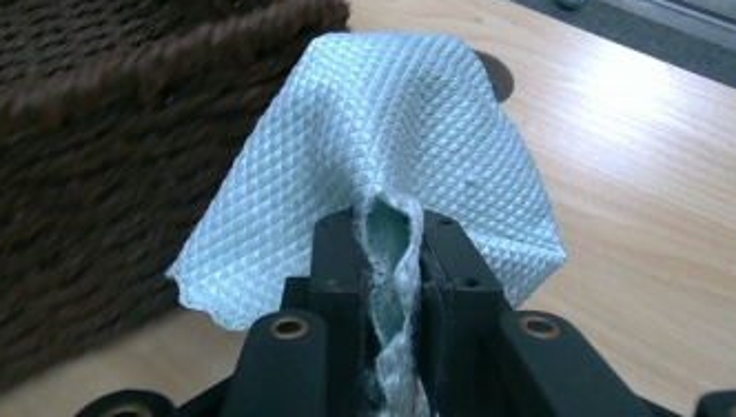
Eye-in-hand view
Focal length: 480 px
When the spot at (488,398) and the spot at (708,240) are compared by camera distance, the farther is the spot at (708,240).
Of the two, the spot at (23,356) and the spot at (196,65), the one nearest the camera is the spot at (196,65).
The distance from the camera to the spot at (533,364) is 6.2 cm.
